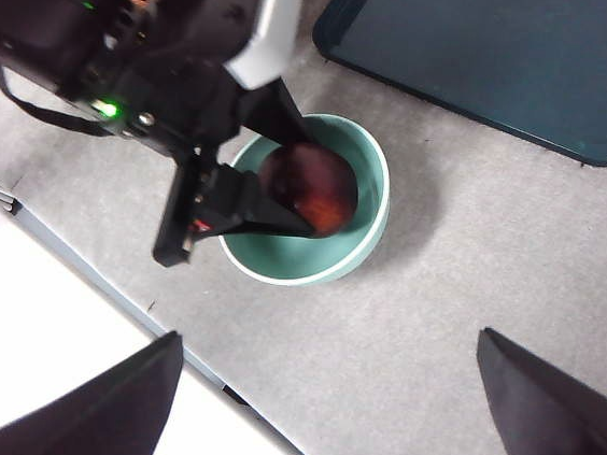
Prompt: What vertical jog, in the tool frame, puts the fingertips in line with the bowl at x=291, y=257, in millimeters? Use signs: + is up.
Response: -70

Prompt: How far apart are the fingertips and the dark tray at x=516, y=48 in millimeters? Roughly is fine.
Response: 309

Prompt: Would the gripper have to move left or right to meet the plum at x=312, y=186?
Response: left

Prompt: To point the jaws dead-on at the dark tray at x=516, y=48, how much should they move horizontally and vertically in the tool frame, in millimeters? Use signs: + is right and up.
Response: [134, 66]

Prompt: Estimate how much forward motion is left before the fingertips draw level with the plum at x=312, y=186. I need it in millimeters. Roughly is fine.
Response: 177

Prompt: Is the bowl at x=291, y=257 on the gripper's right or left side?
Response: left

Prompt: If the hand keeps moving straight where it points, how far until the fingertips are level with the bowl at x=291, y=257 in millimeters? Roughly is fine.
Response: 206

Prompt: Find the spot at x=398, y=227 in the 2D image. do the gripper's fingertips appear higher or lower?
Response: lower

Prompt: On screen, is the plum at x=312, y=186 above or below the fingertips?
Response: above

